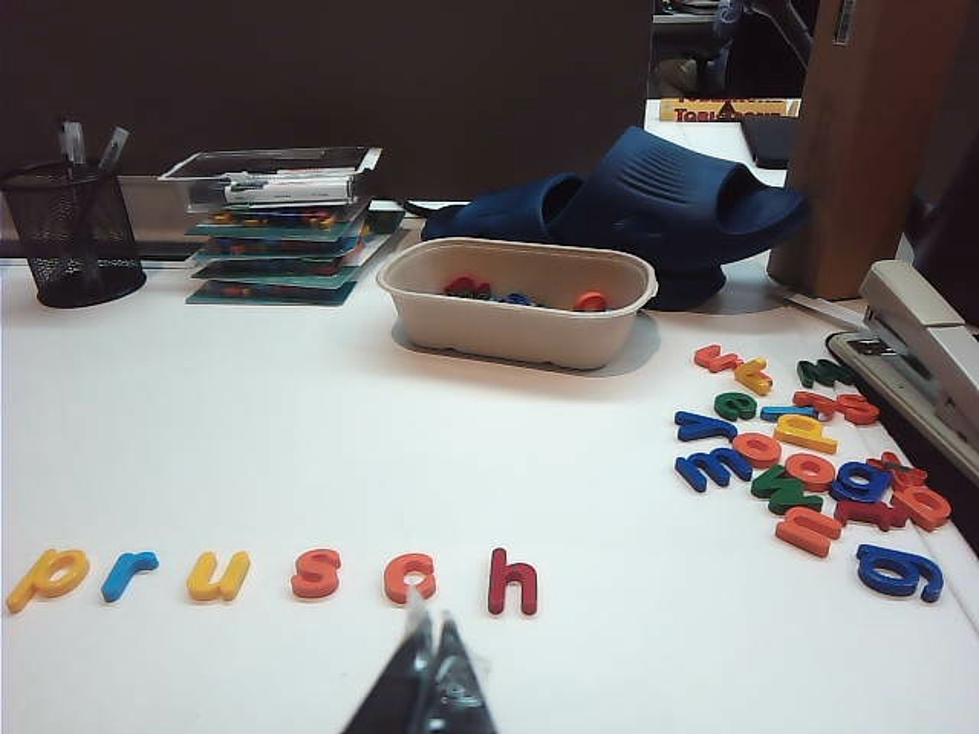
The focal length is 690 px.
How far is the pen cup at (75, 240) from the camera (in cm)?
58.3
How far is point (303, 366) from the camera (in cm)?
47.1
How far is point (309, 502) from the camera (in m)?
0.349
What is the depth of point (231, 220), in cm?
59.9
